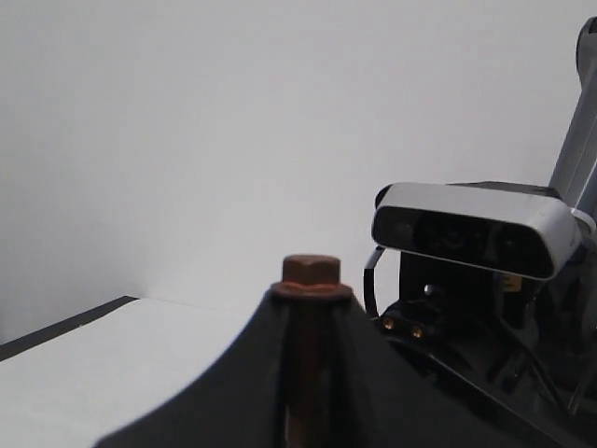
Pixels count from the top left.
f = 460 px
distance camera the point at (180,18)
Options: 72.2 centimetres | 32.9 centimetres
72.2 centimetres
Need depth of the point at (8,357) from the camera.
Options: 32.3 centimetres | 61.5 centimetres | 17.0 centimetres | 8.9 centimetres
61.5 centimetres
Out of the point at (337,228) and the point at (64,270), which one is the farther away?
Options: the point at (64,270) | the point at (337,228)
the point at (64,270)
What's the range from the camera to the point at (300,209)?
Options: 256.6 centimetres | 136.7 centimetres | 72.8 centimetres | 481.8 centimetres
72.8 centimetres
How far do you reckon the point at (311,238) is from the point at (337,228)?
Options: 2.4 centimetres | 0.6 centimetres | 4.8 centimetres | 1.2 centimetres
4.8 centimetres
